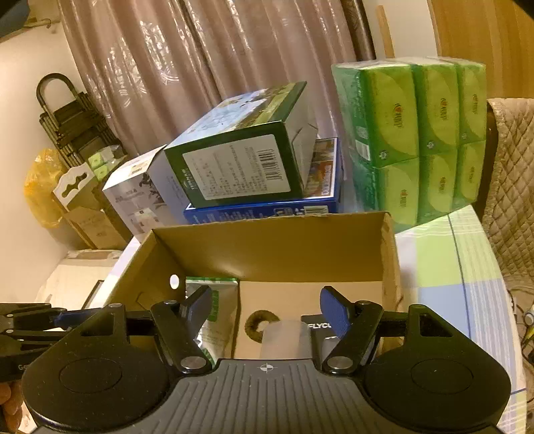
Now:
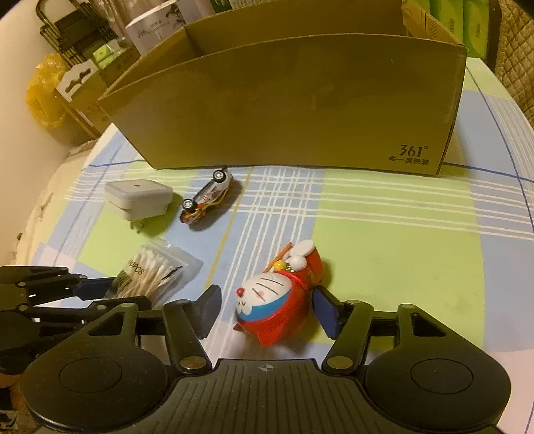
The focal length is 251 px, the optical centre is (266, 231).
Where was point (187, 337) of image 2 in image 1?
on the gripper
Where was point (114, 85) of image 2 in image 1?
hidden
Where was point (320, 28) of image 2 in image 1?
[290, 251]
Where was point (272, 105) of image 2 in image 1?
hidden
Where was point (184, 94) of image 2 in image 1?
hidden
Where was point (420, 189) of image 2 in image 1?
out of view
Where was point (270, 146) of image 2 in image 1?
hidden
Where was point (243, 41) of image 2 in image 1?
[212, 255]
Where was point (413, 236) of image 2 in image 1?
out of view
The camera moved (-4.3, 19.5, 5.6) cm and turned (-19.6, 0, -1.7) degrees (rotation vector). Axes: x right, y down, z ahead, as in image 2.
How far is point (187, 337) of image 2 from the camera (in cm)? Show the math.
Match in image 1: it moves with the camera, so can't triangulate
Depth ~ 7.0 cm
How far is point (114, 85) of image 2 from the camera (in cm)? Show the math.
Match in image 1: hidden, so can't triangulate
Depth ~ 21.0 cm
